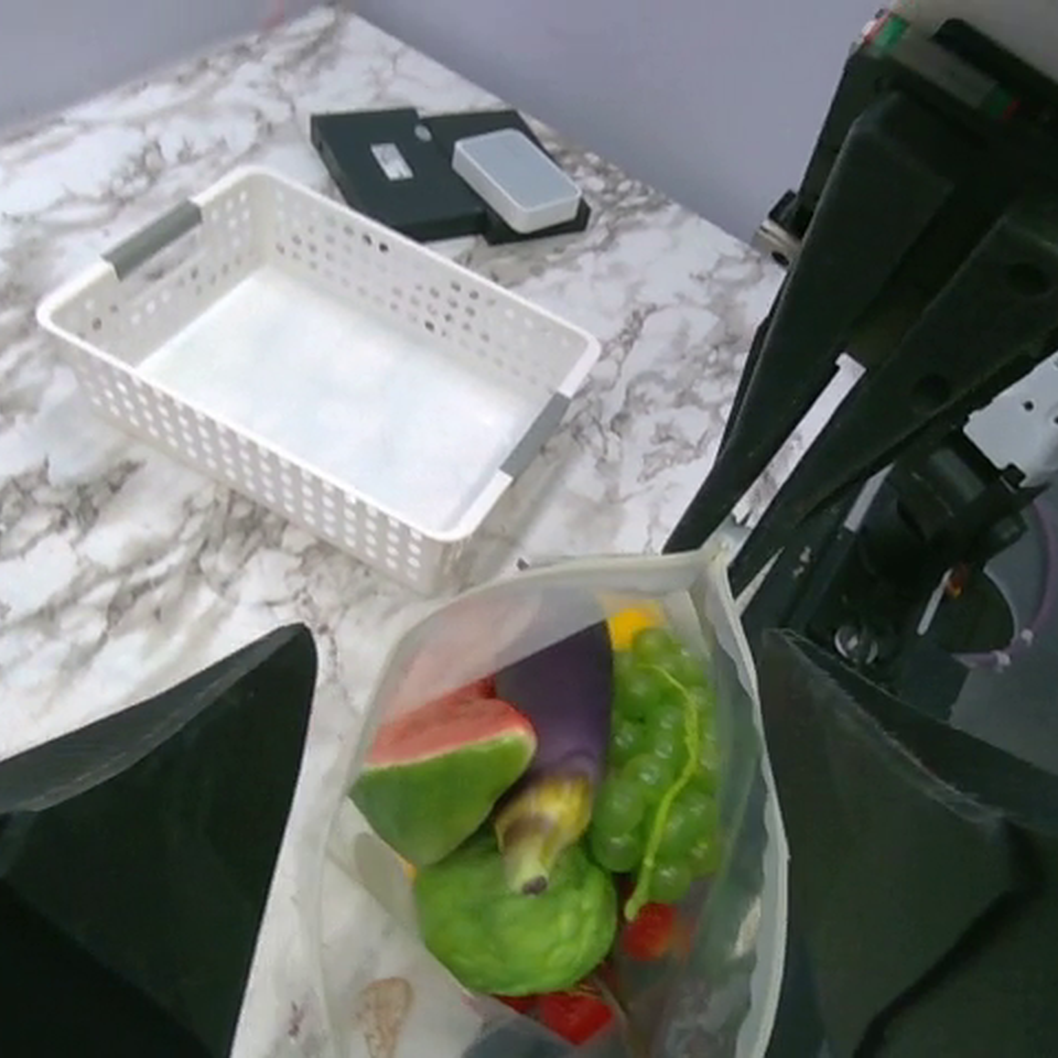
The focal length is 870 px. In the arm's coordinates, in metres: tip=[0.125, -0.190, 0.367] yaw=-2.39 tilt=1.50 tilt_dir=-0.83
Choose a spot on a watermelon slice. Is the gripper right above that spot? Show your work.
Watermelon slice: at (446, 759)
Where the gripper would land: (444, 892)
Gap right in the image ≈ -0.006 m
Gap up in the image ≈ 0.024 m
Image right, in the arm's axes = (cos(yaw), sin(yaw)) = (cos(-2.39), sin(-2.39)) = (-0.731, -0.683)
Image up, in the arm's axes = (-sin(yaw), cos(yaw)) = (0.683, -0.731)
Move = gap right × image right + gap up × image up = -0.006 × (-0.731, -0.683) + 0.024 × (0.683, -0.731) = (0.021, -0.013) m
New position = tip + move = (0.125, -0.190) + (0.021, -0.013) = (0.146, -0.203) m
Distance to move = √(0.021² + (-0.013)²) = 0.025 m
Lined up (within 0.02 m)? 0.025 ≥ 0.02, so no
